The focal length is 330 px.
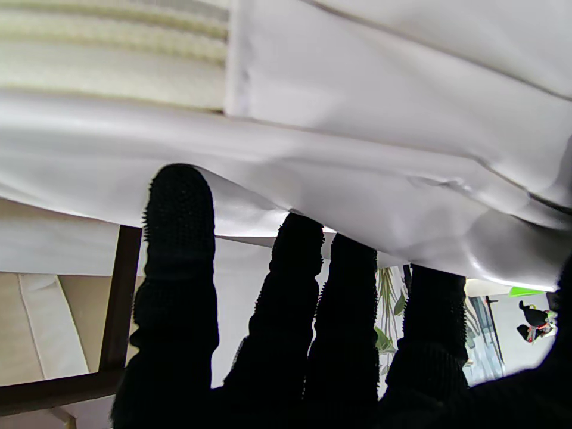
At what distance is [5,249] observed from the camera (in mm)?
331

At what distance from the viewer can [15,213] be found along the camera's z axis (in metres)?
0.34

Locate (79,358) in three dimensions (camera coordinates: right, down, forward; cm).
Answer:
(-21.8, 15.3, 35.0)

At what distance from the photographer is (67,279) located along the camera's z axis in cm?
36.4

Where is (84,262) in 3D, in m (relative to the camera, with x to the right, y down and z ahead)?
(-0.230, 0.055, 0.378)

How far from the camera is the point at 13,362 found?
316 millimetres

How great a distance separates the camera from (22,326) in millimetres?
329

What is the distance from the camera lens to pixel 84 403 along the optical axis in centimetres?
18.6

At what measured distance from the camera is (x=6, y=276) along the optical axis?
13.04 inches

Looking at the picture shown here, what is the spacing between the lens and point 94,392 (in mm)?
190

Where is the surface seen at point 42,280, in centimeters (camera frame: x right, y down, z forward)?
(-25.6, 6.9, 34.8)

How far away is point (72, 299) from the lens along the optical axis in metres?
0.36
